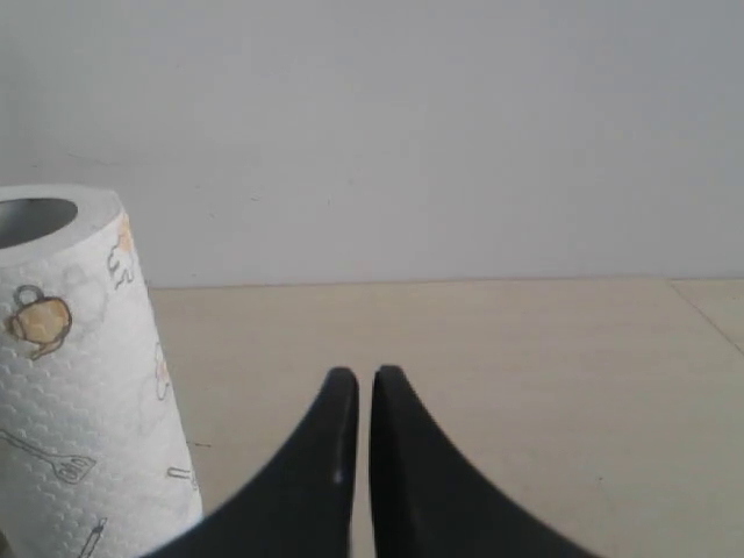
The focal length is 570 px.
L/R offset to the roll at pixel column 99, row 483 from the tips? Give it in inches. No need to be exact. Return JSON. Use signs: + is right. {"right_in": -4}
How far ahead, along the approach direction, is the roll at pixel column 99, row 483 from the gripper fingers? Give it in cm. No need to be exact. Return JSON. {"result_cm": 8}
